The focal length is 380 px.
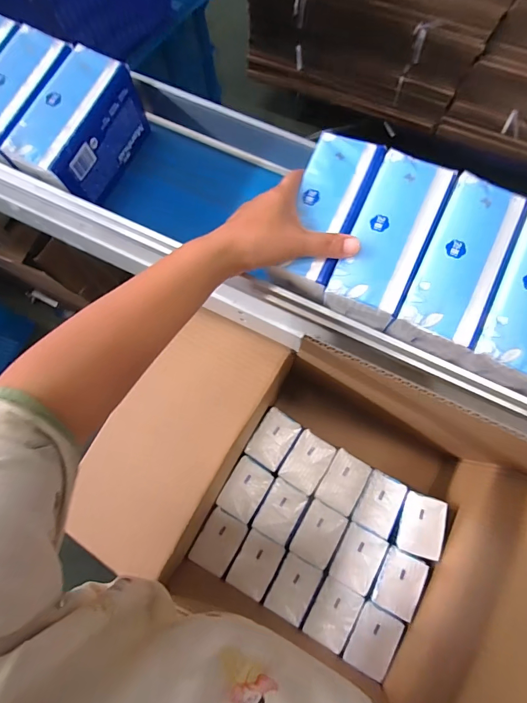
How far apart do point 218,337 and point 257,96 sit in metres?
1.34

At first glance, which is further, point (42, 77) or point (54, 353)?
point (42, 77)

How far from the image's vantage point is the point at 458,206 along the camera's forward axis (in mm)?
311

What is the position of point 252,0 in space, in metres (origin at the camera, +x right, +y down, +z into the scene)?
(-0.034, -1.035, 1.101)

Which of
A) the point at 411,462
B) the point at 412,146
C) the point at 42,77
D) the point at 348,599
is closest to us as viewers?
the point at 42,77

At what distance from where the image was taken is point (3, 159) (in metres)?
0.37

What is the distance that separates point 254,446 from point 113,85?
510 mm

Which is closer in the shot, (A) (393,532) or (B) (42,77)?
(B) (42,77)

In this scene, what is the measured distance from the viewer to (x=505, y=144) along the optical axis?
1222 mm

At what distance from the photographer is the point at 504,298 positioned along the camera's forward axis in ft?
0.98

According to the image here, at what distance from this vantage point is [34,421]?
0.756 ft

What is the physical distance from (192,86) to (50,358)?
121.6 centimetres

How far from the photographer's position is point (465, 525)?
573 millimetres

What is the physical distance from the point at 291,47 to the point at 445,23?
0.45m

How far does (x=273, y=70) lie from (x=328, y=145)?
1255 mm

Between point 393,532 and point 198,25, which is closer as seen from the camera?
point 393,532

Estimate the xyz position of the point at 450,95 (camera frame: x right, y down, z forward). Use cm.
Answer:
(56.1, -77.1, 113.7)

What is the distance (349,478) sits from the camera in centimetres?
61.0

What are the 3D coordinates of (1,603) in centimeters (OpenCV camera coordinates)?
(-11.3, 10.9, 16.4)

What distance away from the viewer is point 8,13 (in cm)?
70.7

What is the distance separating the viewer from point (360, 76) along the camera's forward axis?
118.0 cm

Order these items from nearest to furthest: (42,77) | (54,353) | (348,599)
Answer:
(54,353)
(42,77)
(348,599)

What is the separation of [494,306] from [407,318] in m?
0.07
